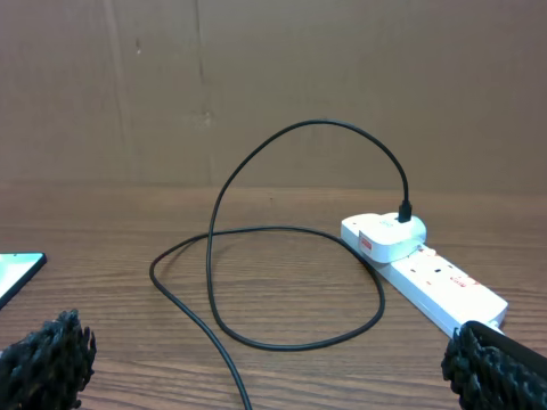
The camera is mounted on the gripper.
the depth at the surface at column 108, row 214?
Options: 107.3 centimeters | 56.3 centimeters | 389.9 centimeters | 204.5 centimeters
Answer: 56.3 centimeters
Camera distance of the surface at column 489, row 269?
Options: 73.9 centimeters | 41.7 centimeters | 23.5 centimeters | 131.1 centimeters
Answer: 41.7 centimeters
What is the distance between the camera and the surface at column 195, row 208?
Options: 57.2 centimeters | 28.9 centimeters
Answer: 57.2 centimeters
